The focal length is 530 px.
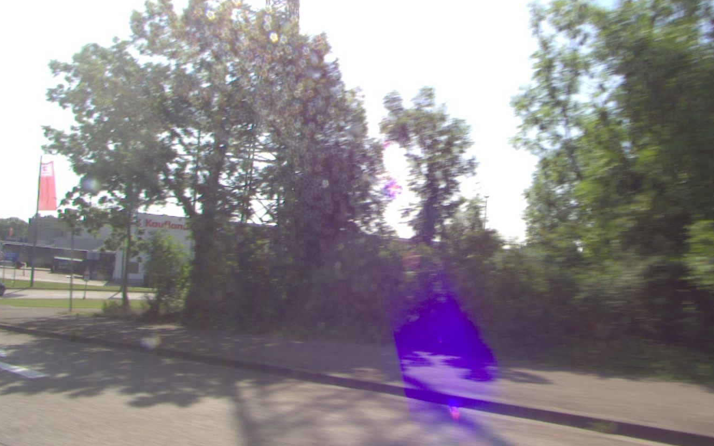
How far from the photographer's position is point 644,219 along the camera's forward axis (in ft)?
24.6

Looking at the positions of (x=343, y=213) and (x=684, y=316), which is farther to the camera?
(x=343, y=213)

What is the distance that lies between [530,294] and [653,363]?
81.1 inches

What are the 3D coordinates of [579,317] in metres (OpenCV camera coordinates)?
(3.31, 1.35, 7.50)

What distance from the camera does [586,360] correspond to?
7060 millimetres

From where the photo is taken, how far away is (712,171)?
24.5 feet

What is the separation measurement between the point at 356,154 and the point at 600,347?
752cm

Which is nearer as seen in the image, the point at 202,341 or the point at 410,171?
the point at 202,341

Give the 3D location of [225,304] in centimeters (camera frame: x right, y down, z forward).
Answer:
(-323, 195, 1342)

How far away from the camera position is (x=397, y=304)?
1001cm

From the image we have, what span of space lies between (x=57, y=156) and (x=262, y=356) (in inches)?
400

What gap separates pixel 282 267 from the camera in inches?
468

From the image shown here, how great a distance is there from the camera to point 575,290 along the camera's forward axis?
25.1ft

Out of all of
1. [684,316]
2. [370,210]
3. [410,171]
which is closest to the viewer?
[684,316]

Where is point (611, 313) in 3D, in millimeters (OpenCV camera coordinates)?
(3796, 1287, 7466)

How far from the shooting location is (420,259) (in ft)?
32.4

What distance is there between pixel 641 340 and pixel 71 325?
13.6 m

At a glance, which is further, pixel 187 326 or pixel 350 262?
pixel 187 326

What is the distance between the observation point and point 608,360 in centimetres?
684

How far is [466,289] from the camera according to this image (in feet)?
28.5

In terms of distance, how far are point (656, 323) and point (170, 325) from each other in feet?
38.2

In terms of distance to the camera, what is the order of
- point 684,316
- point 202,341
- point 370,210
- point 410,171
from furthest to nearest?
point 370,210 → point 410,171 → point 202,341 → point 684,316

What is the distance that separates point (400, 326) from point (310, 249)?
3.32m
